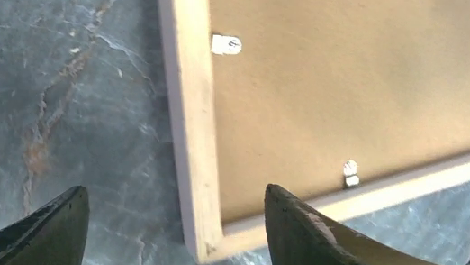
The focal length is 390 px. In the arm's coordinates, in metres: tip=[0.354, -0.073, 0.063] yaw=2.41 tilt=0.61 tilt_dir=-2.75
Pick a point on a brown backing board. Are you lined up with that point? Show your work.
Brown backing board: pixel (389, 73)
Spot straight below the gripper: (146, 149)
Gap right in the image ~ 0.138 m
Gap up in the image ~ 0.031 m
Image right, in the arm's axes = (cos(yaw), sin(yaw)) = (cos(2.41), sin(2.41)) = (-0.744, 0.668)
Image up, in the arm's axes = (-sin(yaw), cos(yaw)) = (-0.668, -0.744)
Move = gap right * image right + gap up * image up = 0.138 * (-0.744, 0.668) + 0.031 * (-0.668, -0.744) = (-0.123, 0.069) m
New position = tip + move = (0.354, -0.073) + (-0.123, 0.069) = (0.231, -0.004) m
Length of the move = sqrt((-0.123)**2 + 0.069**2) = 0.141 m
Lined up (within 0.02 m)? 0.141 >= 0.02, so no
